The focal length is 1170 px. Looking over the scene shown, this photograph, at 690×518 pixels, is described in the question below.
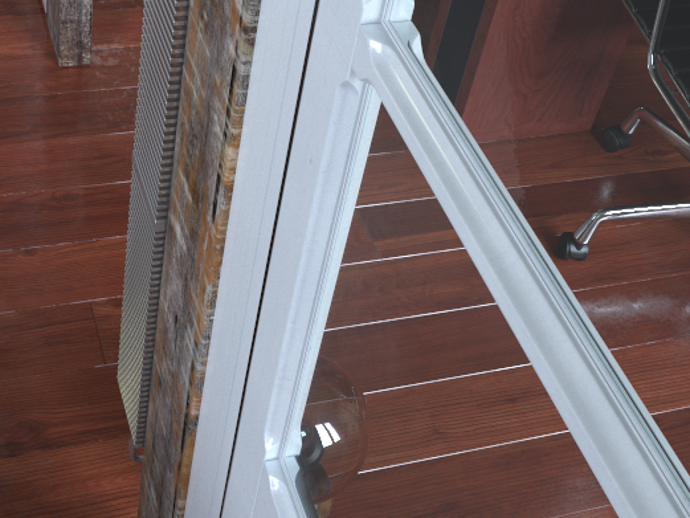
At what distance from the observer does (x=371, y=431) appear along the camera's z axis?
31.6 inches

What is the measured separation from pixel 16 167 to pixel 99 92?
290 mm

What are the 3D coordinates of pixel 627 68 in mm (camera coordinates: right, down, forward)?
(114, -77, 477)

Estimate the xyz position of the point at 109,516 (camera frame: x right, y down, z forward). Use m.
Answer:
(-0.35, 0.38, 1.76)

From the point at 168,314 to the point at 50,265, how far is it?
0.88 meters

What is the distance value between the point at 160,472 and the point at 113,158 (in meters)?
1.02

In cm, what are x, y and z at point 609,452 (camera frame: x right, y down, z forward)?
(11, 8, 51)

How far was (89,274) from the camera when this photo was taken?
2077mm

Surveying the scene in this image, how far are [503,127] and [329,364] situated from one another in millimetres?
333

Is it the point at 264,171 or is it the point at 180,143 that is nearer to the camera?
the point at 264,171

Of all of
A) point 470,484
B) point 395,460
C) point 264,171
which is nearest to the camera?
point 470,484

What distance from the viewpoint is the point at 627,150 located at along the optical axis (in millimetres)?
485

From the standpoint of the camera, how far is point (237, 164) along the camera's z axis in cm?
97

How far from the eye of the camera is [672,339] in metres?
0.48

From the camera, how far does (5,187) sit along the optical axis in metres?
2.19

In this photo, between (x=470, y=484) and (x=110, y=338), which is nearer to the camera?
(x=470, y=484)

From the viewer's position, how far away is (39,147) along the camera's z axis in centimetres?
228

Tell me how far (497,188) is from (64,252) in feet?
5.32

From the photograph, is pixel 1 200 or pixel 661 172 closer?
pixel 661 172

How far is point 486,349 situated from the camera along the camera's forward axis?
627mm

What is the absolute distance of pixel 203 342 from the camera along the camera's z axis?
114 centimetres

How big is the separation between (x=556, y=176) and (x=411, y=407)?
0.78ft

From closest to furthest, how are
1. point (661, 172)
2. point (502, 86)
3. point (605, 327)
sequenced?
point (661, 172)
point (605, 327)
point (502, 86)
